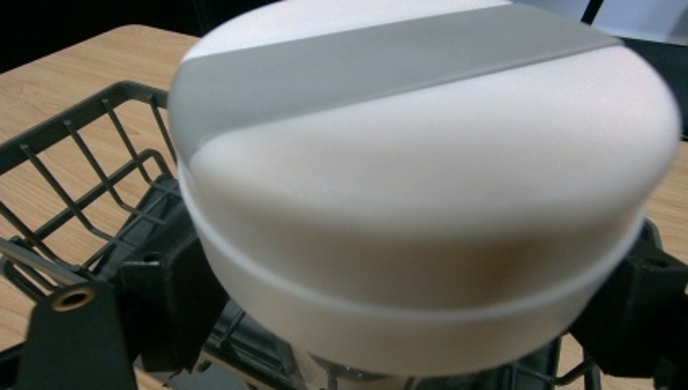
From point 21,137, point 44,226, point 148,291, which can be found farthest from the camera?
point 44,226

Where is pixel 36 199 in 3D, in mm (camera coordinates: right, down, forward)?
(-228, 3, 260)

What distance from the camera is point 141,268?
0.061 meters

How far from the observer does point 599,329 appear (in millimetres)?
69

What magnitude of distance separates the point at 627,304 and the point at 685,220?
0.264 metres

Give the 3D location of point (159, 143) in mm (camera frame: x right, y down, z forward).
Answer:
(-161, -44, 308)

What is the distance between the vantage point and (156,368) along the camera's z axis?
0.219 feet

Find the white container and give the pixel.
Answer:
(422, 195)

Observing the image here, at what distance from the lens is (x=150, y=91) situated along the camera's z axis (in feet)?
0.575

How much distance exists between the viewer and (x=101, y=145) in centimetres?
30.6

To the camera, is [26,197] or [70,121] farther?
[26,197]

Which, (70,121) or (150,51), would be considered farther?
(150,51)

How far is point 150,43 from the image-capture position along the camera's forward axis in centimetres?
46.4

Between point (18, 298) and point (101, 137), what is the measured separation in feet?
0.519

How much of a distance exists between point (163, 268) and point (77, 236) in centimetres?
22.5

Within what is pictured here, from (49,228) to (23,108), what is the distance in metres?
0.276

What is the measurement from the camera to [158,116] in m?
0.184

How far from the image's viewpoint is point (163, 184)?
0.211 metres
